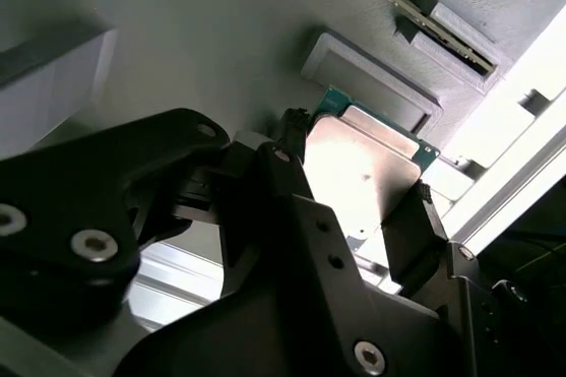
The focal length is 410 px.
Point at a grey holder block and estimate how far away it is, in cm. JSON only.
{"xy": [53, 73], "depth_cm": 12.4}
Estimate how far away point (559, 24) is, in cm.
16.0
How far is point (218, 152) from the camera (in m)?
0.11
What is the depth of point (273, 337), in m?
0.07
